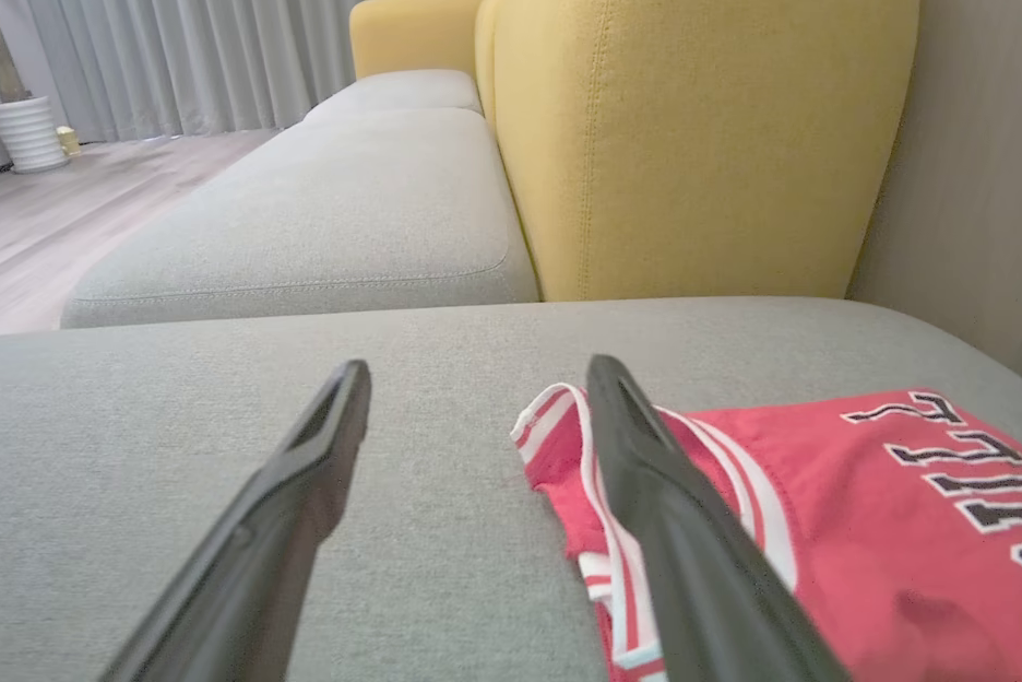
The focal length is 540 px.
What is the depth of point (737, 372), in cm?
33.3
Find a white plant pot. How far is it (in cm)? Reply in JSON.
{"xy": [21, 120], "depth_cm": 281.2}
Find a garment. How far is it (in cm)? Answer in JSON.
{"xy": [924, 532], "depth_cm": 18.0}
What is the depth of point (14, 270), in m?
1.62
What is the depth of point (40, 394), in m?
0.35
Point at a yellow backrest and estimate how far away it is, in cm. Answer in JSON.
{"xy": [705, 38], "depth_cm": 42.9}
